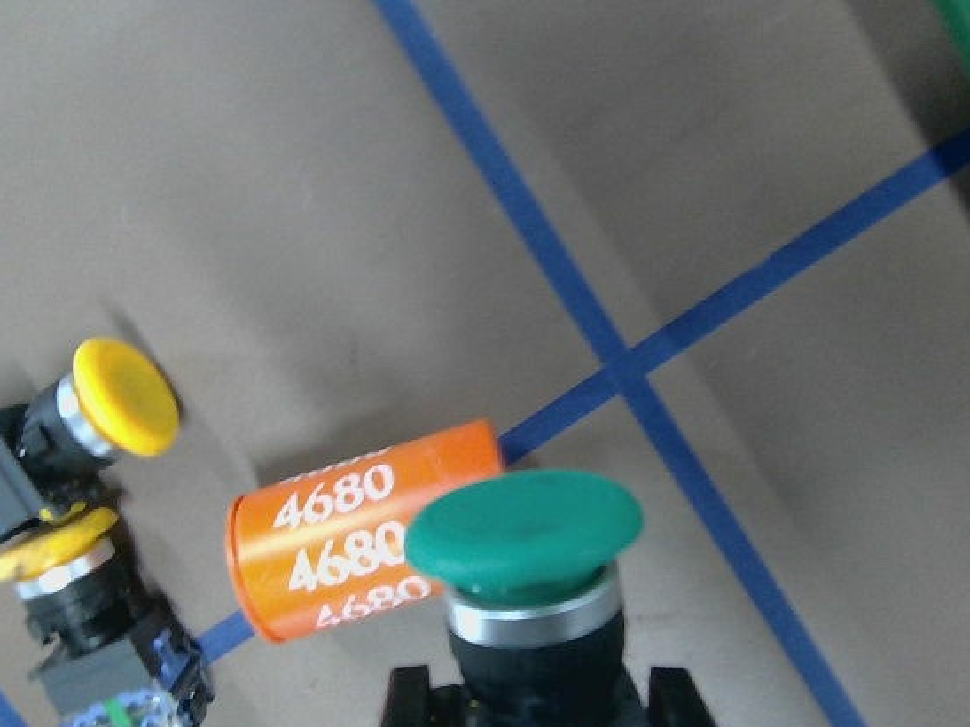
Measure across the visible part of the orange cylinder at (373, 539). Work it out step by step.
True size ~ 4.4 cm
Edges: (349, 462), (395, 607)
Size in pixels = sqrt((395 - 349)**2 + (607 - 462)**2) = 152 px
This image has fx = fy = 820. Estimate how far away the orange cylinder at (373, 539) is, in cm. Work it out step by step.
Depth = focal length * true size / size in pixels = 820 * 4.4 / 152 = 23.7 cm
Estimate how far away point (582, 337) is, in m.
0.260
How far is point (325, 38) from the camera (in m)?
0.246
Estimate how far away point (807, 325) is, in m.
0.257
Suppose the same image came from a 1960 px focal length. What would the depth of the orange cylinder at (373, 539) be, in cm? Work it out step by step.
Depth = focal length * true size / size in pixels = 1960 * 4.4 / 152 = 56.7 cm
